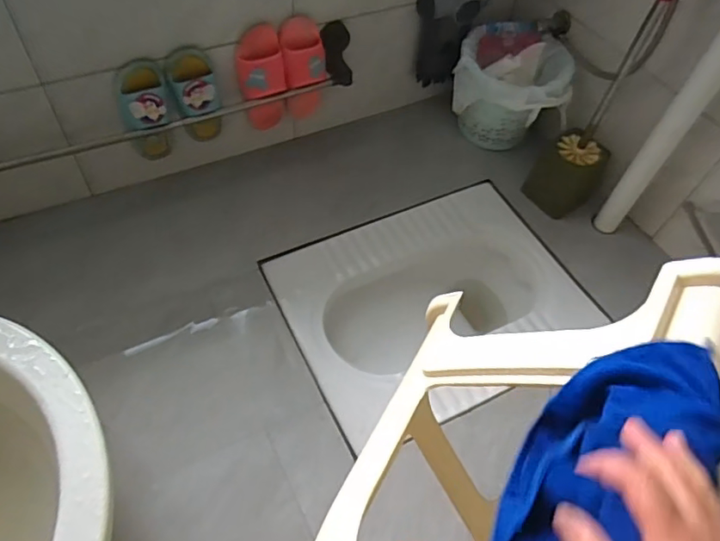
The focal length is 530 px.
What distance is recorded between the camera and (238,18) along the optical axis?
0.971 metres

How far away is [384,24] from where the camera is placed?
1.120m

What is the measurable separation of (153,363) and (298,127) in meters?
0.613

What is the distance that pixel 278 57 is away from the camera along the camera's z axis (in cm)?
103.3

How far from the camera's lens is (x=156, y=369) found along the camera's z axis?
96.1cm

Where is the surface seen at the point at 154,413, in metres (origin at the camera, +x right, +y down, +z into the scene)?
(-0.340, 0.237, 0.867)

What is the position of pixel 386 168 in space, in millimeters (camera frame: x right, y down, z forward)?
(61, -238, 1234)

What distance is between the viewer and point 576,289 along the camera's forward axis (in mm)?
1114

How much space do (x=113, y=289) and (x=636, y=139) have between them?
3.687ft

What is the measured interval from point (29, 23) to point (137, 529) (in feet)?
2.573

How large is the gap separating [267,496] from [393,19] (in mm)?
959

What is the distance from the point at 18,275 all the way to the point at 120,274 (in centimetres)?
20.2

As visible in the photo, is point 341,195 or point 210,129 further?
point 341,195

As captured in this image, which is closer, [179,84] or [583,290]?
[179,84]

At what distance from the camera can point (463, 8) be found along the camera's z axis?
1154mm

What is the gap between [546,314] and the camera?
1.047m

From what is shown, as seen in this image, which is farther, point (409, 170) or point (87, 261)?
point (409, 170)

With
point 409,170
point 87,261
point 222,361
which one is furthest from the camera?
point 409,170

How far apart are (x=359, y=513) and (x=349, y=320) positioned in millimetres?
581

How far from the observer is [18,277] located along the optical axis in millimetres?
1073

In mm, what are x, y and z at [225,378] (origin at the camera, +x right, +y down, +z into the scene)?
(-239, 192, 935)

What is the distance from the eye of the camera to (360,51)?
3.717 ft

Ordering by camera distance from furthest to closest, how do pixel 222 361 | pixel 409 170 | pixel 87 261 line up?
pixel 409 170
pixel 87 261
pixel 222 361
